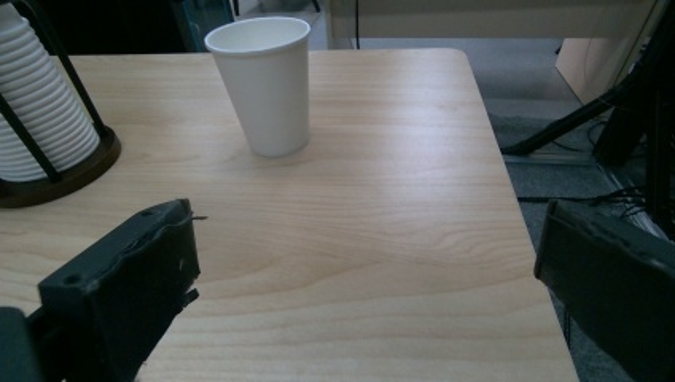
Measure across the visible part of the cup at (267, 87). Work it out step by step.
True size ≈ 6.0 cm
Edge pixels: (225, 87), (308, 87)
Size in pixels = 308 - 225 = 83 px
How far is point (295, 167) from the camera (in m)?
0.273
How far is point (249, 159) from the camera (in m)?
0.286
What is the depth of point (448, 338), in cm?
16.4
